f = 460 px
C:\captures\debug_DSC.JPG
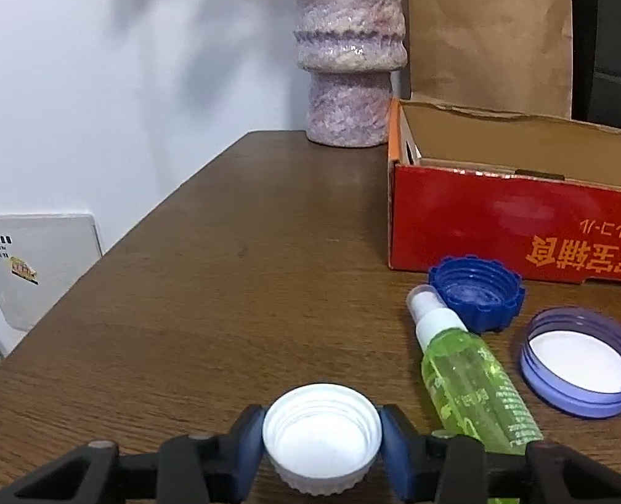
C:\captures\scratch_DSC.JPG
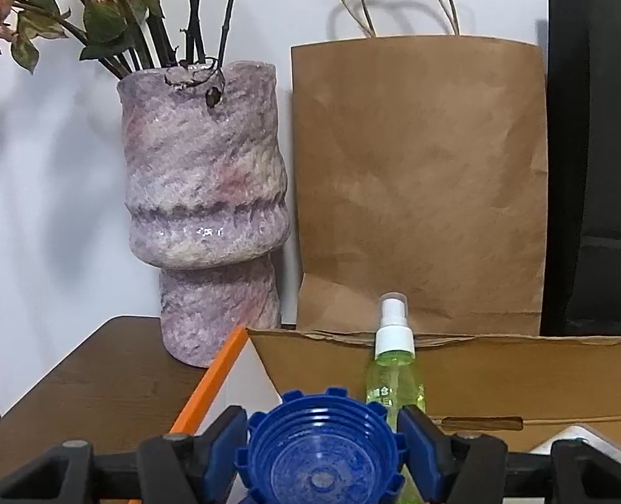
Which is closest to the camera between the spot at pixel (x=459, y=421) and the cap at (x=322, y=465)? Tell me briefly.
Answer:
I'd say the cap at (x=322, y=465).
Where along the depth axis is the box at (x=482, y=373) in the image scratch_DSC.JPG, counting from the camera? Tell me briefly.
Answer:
About 0.275 m.
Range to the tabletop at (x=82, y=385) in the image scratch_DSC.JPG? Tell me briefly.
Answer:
That's 0.345 m.
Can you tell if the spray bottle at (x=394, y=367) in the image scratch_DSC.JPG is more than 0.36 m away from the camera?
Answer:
no
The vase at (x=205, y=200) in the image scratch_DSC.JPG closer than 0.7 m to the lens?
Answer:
yes
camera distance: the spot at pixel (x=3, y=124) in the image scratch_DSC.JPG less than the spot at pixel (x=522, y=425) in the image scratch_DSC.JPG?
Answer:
no
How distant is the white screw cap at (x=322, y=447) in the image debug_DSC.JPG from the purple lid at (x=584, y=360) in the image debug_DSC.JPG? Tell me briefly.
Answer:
My estimate is 0.156 m.
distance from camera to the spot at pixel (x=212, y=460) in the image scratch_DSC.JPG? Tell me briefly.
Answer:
Looks like 0.102 m.
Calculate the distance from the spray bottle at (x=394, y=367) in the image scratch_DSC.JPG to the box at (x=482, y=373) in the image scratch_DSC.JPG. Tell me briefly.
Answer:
About 0.075 m apart.
